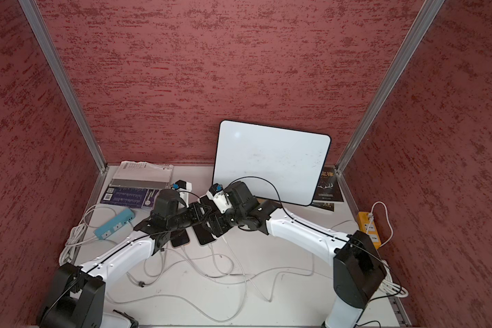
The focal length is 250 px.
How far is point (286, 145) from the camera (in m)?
0.93
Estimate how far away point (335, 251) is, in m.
0.48
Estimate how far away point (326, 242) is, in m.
0.50
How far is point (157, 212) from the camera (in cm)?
66.4
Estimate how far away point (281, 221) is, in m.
0.59
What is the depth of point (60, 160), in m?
0.93
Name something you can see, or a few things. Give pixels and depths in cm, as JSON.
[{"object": "white USB-C charging cable", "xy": [246, 288], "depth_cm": 81.5}, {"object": "phone in pale green case", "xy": [207, 237], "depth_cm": 82.2}, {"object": "phone in salmon pink case", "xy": [177, 241], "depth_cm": 96.4}, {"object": "white board with black frame", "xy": [284, 165], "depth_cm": 97.0}, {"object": "white coiled cord bundle", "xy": [78, 234], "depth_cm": 99.0}, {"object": "black book", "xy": [327, 188], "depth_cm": 111.8}]
